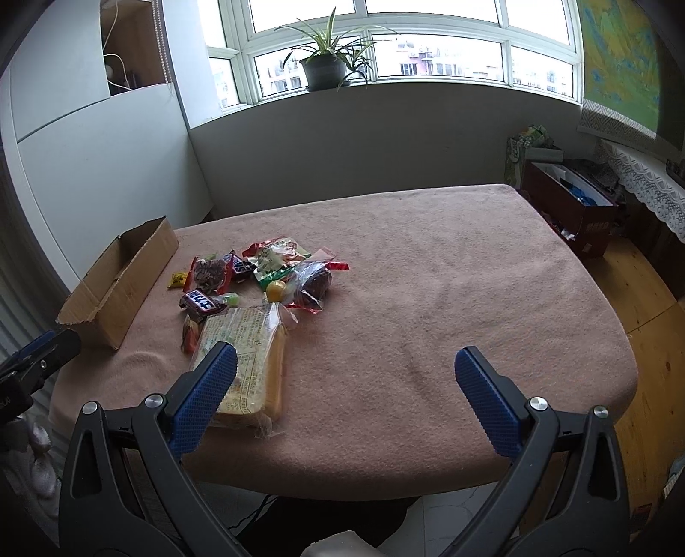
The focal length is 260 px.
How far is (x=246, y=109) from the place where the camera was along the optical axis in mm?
683

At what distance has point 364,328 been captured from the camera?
0.782 feet

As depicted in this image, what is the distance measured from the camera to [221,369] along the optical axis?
9.0 centimetres

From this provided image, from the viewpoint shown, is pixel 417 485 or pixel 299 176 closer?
pixel 417 485

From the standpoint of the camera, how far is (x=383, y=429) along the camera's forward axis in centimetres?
16.5

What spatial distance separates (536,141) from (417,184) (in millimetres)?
458

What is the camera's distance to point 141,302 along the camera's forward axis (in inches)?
12.41

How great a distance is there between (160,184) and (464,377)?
2.710 ft

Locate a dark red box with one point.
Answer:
(574, 206)

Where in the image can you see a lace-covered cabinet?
(642,180)

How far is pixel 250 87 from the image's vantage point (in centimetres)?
116.7

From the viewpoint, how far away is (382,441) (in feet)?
0.520

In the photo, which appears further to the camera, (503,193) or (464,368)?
(503,193)

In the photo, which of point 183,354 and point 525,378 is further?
point 183,354

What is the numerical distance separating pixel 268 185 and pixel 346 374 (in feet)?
2.630

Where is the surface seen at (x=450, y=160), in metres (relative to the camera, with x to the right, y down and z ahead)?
(0.360, -0.377, 0.784)

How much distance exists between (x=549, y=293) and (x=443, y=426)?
18.5cm

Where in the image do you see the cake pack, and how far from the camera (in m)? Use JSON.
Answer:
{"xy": [248, 364], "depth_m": 0.185}

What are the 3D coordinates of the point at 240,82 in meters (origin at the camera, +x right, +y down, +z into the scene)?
(-0.583, -1.071, 1.126)

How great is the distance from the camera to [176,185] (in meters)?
0.678
